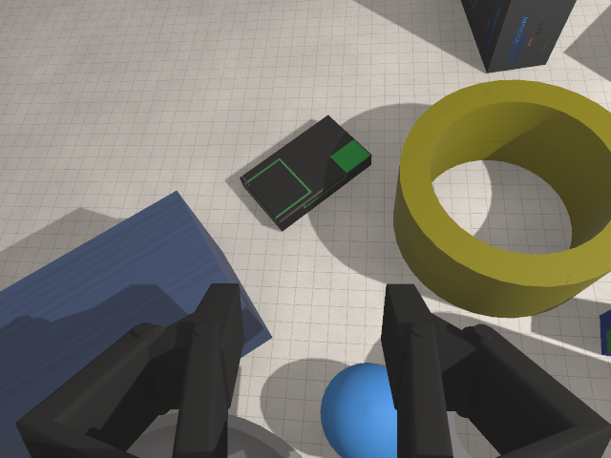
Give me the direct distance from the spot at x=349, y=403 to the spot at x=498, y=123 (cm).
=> 15.1 cm.
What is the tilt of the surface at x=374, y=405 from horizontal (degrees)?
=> 9°.
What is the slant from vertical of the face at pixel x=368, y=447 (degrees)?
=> 52°.
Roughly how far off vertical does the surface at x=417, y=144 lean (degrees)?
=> 90°.
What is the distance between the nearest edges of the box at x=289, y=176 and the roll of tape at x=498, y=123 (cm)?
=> 2.1 cm.
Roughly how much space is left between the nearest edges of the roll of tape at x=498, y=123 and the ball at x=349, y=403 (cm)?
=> 4.6 cm.
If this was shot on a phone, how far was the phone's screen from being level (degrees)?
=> 26°.
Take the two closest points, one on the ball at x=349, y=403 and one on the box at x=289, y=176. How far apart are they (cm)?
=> 8.2 cm.
